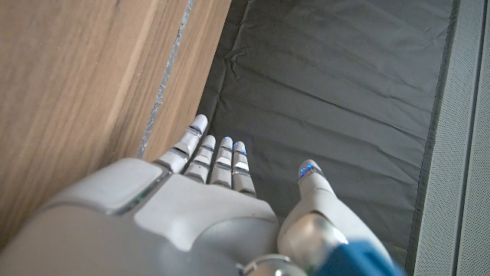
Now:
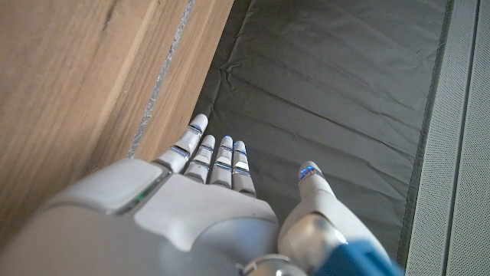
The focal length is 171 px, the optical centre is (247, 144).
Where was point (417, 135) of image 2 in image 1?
[428, 117]
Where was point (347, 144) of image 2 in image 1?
[355, 129]
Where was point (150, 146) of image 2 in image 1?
[161, 135]
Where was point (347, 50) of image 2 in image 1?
[353, 33]
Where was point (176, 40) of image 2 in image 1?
[183, 24]
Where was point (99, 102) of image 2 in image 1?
[115, 83]
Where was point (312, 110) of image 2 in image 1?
[319, 96]
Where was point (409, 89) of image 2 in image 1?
[418, 70]
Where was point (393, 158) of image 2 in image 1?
[404, 141]
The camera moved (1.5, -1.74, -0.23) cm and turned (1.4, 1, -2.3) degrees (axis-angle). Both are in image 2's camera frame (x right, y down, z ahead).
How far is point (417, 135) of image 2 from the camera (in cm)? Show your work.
In image 1: (428, 117)
Lens distortion: small
Corrected for the turn = (428, 117) rotated by (-1.4, -1, 2.3) degrees = (422, 129)
Disparity in y = 129 - 135 = -6 px, too small to triangulate
Depth by eye: about 64.8 cm
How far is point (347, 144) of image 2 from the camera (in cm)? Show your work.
In image 1: (355, 129)
Lens distortion: small
Corrected for the turn = (355, 129) rotated by (-1.4, -1, 2.3) degrees = (351, 138)
Disparity in y = 138 - 144 = -6 px, too small to triangulate
Depth by eye: about 59.5 cm
